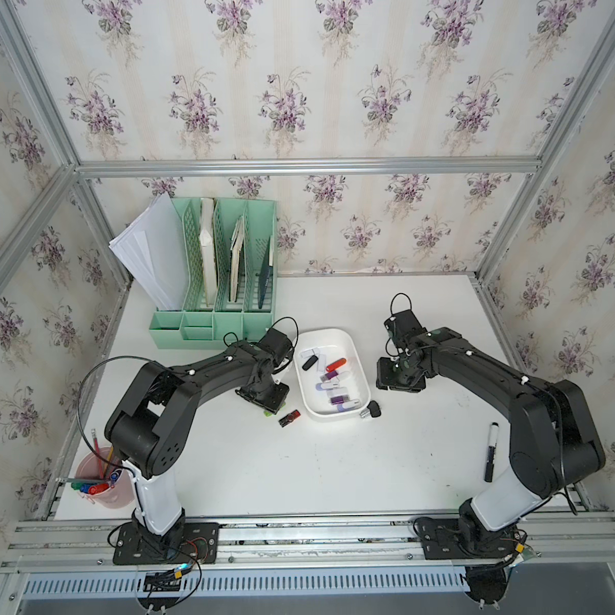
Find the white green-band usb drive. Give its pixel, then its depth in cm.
(275, 449), 87.1 cm
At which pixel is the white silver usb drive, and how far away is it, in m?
(219, 421), 0.913 m
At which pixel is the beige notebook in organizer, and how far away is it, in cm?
(240, 227), 106.7 cm
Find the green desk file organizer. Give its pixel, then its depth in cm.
(229, 252), 100.4 cm
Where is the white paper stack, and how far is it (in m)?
(153, 249), 0.967 m
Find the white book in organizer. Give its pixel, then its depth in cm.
(206, 238), 94.0 cm
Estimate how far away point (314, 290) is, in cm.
124.3
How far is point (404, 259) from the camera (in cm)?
124.9
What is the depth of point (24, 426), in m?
0.80
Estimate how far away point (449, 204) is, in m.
1.09
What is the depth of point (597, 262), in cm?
83.6
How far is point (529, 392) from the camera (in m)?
0.49
